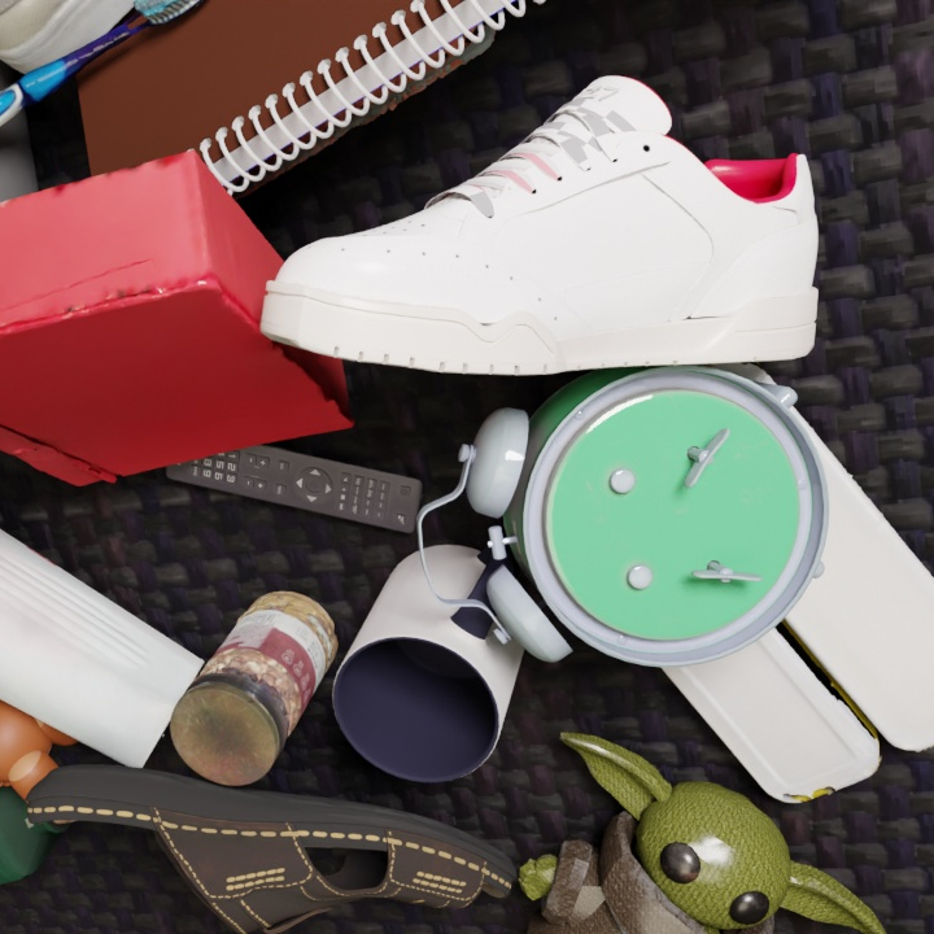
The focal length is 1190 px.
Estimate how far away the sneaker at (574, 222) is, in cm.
44.9
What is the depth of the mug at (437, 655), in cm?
57.6
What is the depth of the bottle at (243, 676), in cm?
61.9
